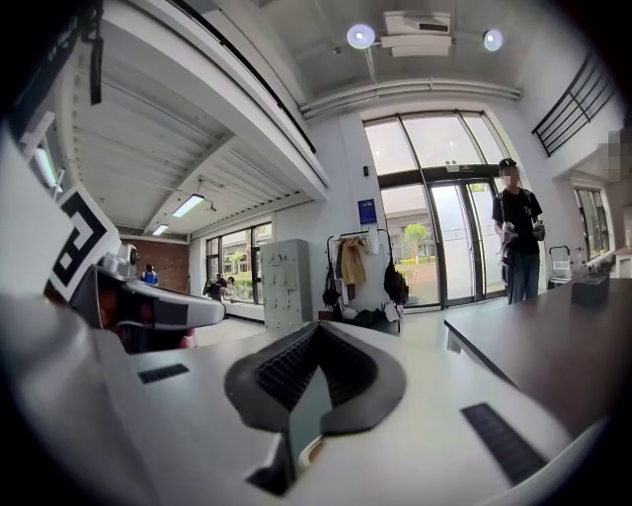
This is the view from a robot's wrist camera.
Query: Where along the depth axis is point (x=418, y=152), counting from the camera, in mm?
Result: 2409 mm
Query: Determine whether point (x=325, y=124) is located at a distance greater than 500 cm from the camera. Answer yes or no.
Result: No
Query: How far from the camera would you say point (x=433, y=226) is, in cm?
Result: 230.2 cm
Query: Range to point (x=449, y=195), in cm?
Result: 219.6 cm
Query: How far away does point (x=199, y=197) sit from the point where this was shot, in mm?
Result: 1912 mm
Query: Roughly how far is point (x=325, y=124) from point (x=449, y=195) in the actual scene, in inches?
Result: 125.1 in
